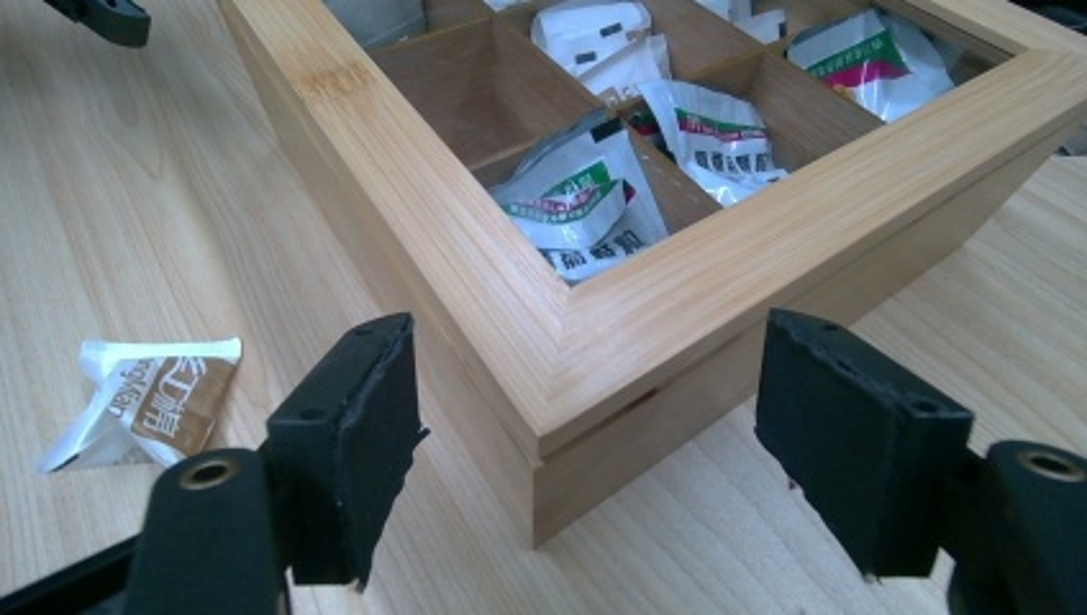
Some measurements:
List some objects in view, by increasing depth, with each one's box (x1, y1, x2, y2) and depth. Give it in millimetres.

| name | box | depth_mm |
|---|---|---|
| wooden compartment box | [223, 0, 1087, 543] | 102 |
| white green snack packet | [490, 120, 667, 284] | 162 |
| white green snack packet | [38, 338, 241, 472] | 174 |
| white green snack packet | [638, 79, 787, 208] | 185 |
| white green snack packet | [787, 8, 954, 123] | 212 |

